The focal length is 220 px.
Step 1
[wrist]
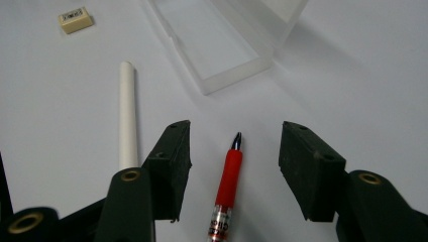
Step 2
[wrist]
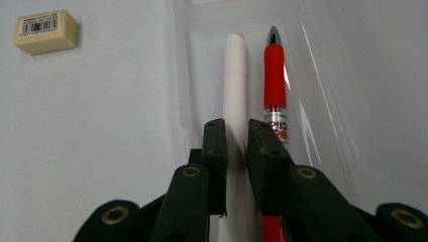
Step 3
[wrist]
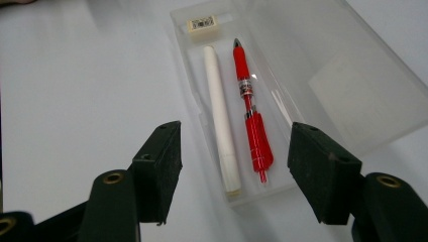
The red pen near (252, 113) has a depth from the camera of 18.4 centimeters.
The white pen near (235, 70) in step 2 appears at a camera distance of 10.6 centimeters.
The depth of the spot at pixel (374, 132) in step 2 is 11.9 centimeters.
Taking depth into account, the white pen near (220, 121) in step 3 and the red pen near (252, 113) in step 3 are 2.7 centimeters apart.
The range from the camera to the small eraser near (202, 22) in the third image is 23.8 centimeters.
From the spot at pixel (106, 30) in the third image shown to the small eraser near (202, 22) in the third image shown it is 12.5 centimeters.
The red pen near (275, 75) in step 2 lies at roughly 12.0 centimeters from the camera.
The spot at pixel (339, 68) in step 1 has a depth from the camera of 19.6 centimeters.
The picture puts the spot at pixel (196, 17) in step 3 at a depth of 26.0 centimeters.
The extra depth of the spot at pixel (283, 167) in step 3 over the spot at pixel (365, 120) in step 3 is 4.9 centimeters.
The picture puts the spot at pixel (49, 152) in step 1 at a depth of 17.7 centimeters.
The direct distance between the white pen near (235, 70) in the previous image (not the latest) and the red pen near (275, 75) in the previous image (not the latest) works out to 2.7 centimeters.
